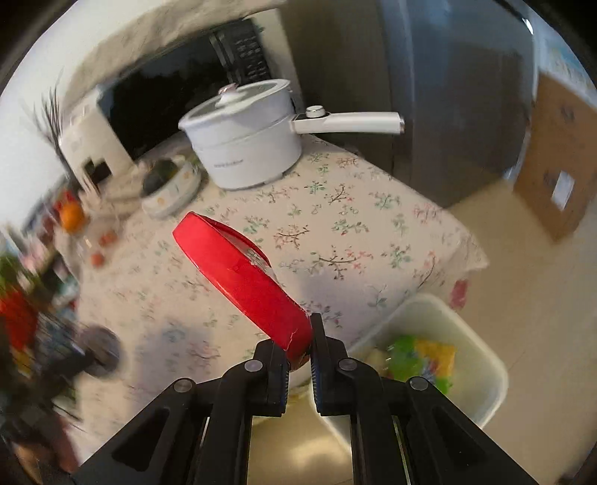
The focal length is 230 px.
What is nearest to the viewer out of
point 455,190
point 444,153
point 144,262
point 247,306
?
point 247,306

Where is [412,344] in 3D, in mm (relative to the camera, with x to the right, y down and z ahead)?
(161, 119, 287)

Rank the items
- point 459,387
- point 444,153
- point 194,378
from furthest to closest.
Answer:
point 444,153, point 459,387, point 194,378

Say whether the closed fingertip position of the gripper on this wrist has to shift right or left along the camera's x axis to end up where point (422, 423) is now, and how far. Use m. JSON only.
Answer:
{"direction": "right", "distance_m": 0.032}

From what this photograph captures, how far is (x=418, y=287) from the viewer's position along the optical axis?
26.2 centimetres

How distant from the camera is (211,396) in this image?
0.206ft

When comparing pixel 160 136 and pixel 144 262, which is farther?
pixel 160 136

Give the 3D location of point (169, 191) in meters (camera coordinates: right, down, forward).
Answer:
(-0.283, -0.152, 0.424)

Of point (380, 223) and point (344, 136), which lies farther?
point (344, 136)

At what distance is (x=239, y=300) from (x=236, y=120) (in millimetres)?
353

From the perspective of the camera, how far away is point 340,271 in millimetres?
291

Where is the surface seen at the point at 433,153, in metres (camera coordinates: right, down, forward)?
(0.327, -0.264, 0.447)

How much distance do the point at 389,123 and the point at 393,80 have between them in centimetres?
13.3

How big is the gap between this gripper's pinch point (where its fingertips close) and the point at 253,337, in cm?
15.8

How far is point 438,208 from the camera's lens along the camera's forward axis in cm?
31.0

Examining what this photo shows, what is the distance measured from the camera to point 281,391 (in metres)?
0.067

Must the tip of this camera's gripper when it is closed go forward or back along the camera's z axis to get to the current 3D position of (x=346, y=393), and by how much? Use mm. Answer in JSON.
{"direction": "back", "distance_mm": 64}

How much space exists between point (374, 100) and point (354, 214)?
0.339 meters

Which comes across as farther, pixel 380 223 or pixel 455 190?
pixel 455 190

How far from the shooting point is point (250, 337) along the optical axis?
268 mm

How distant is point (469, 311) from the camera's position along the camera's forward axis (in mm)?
483

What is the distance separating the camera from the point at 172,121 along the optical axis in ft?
1.478

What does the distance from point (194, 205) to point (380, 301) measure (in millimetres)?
432

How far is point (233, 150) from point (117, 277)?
15.32 inches

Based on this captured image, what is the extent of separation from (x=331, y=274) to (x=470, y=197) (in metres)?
0.770

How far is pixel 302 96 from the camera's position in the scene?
0.784 metres

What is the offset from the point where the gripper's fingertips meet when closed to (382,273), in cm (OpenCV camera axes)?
(10.2, -2.3, 14.5)
